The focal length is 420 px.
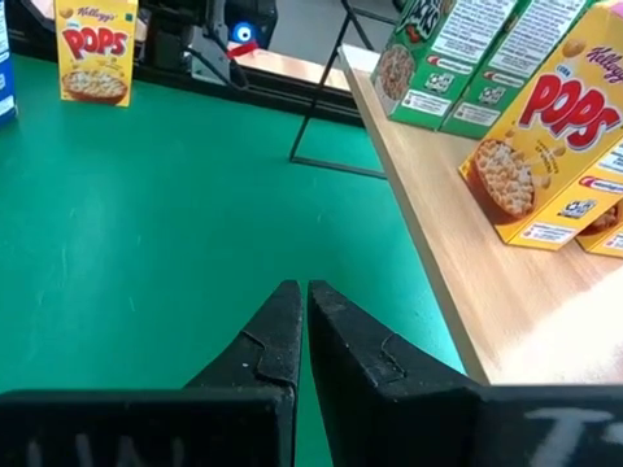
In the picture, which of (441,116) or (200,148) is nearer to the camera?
(441,116)

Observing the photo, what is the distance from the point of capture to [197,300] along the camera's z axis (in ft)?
1.095

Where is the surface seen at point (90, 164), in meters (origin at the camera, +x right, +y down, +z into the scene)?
(-0.215, -0.068, 0.390)

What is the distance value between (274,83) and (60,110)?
0.288m

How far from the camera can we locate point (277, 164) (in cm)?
49.9

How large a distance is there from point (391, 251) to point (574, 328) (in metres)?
0.233

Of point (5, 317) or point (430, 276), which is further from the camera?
point (5, 317)

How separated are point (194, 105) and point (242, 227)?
0.210 metres

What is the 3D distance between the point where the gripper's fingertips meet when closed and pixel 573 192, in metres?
0.201

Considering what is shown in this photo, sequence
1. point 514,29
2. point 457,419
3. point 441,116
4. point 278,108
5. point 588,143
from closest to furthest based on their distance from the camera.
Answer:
point 457,419
point 588,143
point 514,29
point 441,116
point 278,108

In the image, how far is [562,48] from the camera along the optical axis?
10.03 inches

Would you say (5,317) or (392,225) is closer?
(5,317)

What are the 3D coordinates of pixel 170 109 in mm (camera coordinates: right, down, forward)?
(-171, -151, 496)

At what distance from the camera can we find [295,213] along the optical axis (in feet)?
1.476

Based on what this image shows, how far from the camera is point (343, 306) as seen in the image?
89 millimetres

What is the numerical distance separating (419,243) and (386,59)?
179 mm

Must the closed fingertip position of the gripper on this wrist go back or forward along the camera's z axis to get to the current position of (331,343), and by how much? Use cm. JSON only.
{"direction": "back", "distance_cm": 3.2}

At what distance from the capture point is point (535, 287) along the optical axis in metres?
0.255

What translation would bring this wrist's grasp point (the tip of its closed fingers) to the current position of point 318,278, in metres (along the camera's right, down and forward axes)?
(0.006, 0.024, 0.290)

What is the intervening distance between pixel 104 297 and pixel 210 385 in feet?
0.944

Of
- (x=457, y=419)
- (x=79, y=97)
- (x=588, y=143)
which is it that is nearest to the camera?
(x=457, y=419)

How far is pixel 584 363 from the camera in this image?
0.225 m

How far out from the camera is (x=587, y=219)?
26.5cm

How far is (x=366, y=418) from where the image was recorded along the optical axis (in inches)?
2.43

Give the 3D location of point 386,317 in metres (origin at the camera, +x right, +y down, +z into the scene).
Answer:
(0.068, 0.077, 0.397)

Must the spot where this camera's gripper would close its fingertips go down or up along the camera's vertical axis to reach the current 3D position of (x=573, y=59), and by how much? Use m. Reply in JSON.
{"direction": "up", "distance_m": 0.116}

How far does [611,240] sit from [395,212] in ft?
0.806
